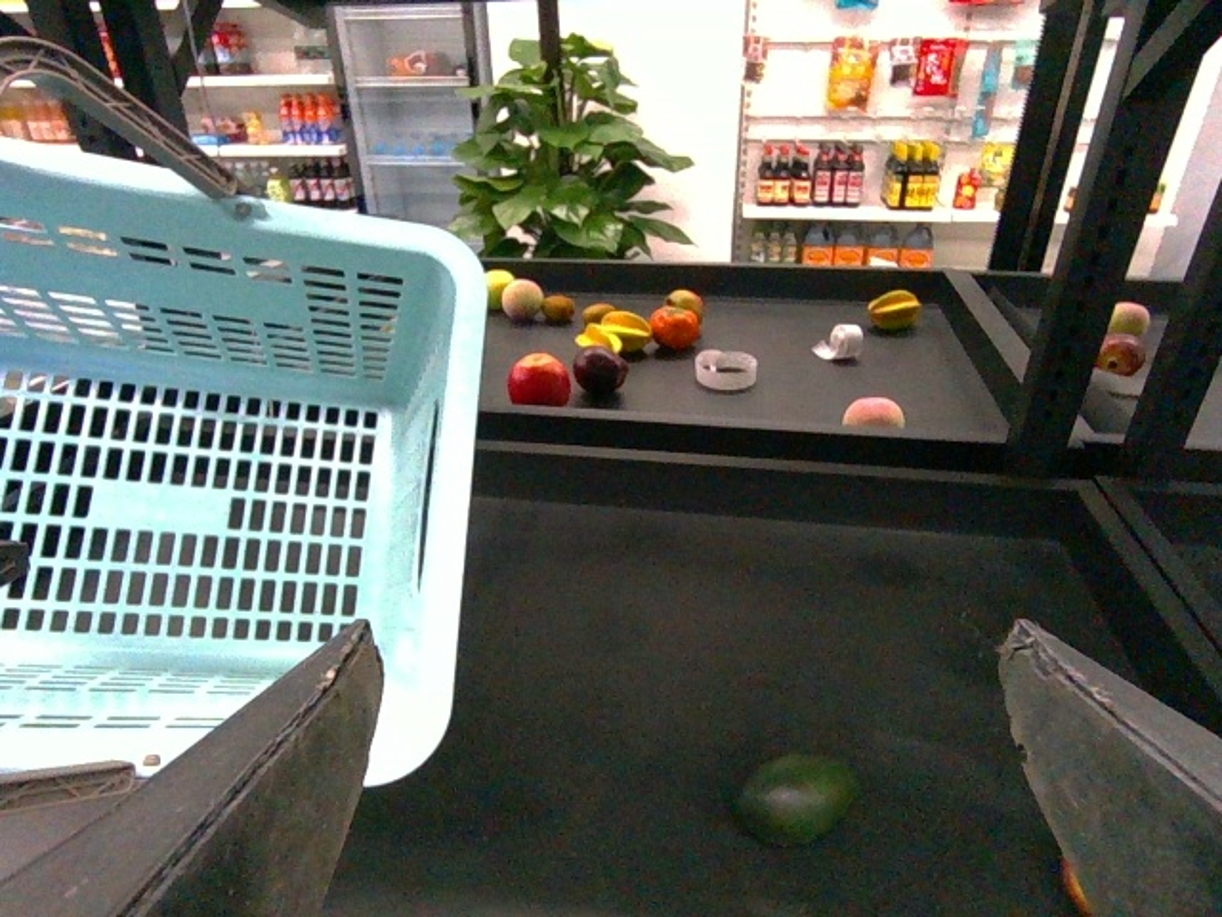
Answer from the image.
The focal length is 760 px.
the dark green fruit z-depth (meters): 0.533
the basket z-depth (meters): 0.528
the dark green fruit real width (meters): 0.079
